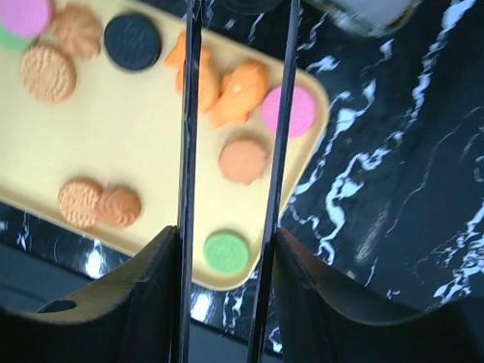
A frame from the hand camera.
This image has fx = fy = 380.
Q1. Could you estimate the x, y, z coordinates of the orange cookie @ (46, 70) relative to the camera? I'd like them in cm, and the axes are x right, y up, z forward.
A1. (-15.6, 9.9, 32.1)

